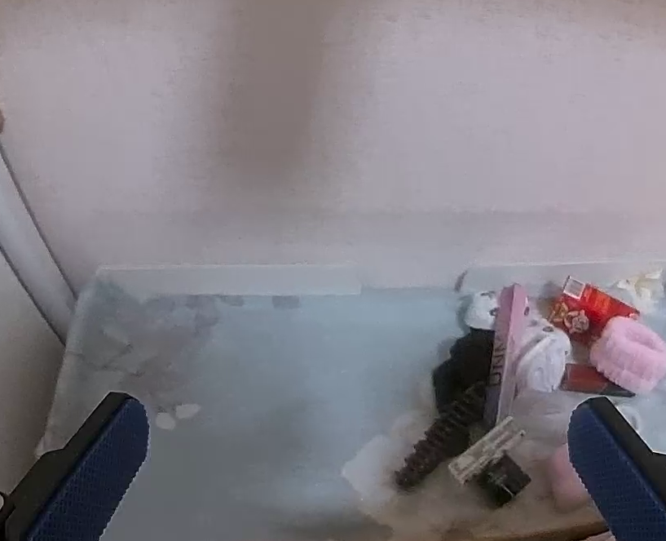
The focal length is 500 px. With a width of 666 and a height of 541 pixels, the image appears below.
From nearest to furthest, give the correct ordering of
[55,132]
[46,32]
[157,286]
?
[46,32]
[55,132]
[157,286]

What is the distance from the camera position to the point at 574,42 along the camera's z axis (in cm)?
28.4

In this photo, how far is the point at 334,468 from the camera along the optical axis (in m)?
0.377

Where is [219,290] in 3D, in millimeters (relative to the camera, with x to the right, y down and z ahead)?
(-112, 20, 489)

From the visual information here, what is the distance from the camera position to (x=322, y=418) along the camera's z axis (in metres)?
0.409

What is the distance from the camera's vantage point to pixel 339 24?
293 millimetres

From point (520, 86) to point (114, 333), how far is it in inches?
16.20

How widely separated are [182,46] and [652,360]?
0.473m

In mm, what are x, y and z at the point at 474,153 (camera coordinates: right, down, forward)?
(103, -86, 353)

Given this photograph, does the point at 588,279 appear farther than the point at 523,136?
Yes

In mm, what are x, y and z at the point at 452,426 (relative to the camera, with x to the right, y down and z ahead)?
(95, 125, 383)

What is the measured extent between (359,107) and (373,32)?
58mm

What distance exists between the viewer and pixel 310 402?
418mm

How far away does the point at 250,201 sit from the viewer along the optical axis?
0.410 m

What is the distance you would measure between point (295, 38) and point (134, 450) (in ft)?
0.910

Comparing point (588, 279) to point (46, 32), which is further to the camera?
point (588, 279)

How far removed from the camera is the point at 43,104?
0.349 m

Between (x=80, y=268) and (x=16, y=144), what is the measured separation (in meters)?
0.156

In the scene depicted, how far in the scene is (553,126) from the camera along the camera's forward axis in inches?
12.91

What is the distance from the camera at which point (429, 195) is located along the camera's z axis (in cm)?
38.6

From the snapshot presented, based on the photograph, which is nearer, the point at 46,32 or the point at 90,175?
the point at 46,32

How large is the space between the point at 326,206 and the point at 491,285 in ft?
0.560

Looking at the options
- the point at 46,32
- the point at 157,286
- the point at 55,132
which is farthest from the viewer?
the point at 157,286
